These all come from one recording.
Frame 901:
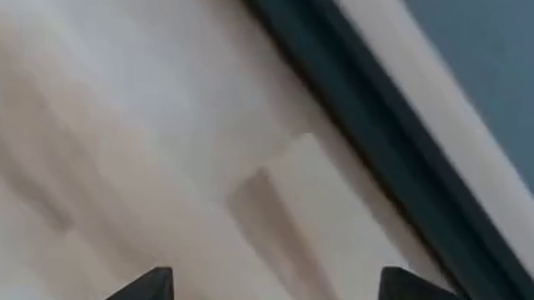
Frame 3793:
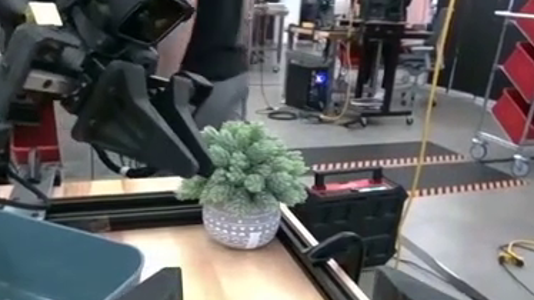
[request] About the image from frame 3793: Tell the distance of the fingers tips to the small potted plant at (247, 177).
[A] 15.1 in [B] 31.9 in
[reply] [A] 15.1 in
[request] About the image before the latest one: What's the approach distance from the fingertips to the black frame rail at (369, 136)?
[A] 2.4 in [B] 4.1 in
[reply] [A] 2.4 in
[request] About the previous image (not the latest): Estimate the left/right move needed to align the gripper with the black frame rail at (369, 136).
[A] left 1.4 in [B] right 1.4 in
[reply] [B] right 1.4 in
